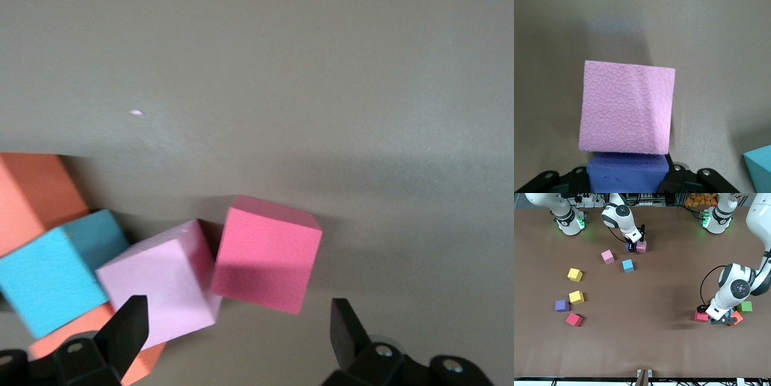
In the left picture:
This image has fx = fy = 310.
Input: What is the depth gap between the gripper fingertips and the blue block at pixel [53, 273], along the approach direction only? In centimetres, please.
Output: ~4.1 centimetres
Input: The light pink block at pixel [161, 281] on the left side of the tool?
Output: yes
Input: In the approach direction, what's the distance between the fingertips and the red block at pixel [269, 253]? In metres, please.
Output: ~0.037 metres
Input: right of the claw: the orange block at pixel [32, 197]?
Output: no
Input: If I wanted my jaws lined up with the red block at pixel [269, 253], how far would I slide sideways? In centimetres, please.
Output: 1.7 centimetres to the right
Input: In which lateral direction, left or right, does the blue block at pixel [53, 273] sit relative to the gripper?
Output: left
